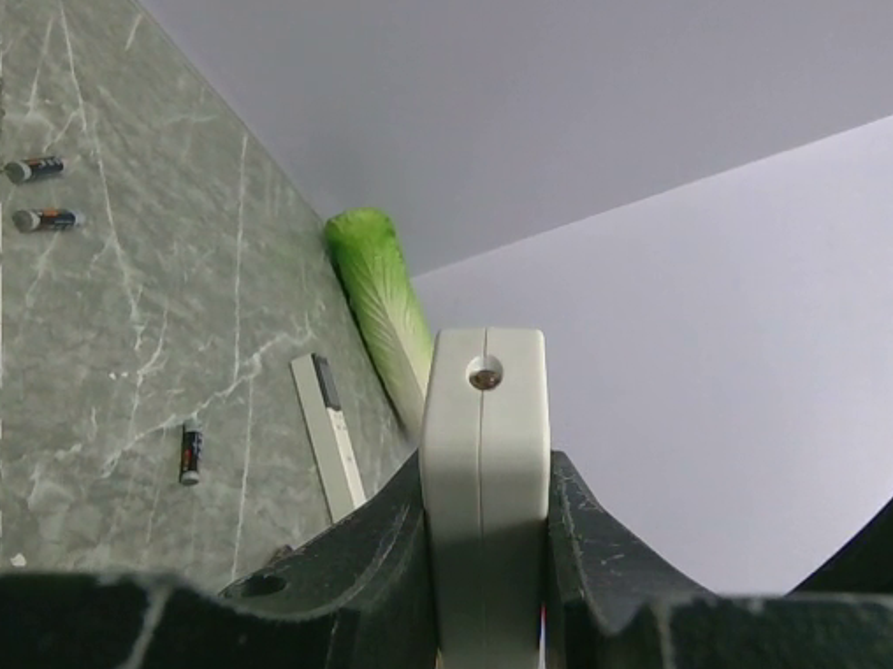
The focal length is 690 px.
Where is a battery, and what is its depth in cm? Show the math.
Pixel: (43, 165)
Edges: (6, 174), (63, 164)
Apparent size = √((63 - 6)² + (174 - 164)²) = 58 px
Actual size ≈ 3.1 cm
Depth = focal length · actual size / apparent size = 690 · 3.1 / 58 = 36.9 cm
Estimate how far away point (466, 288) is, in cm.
100.2
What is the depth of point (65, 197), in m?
0.380
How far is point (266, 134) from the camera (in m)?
0.724
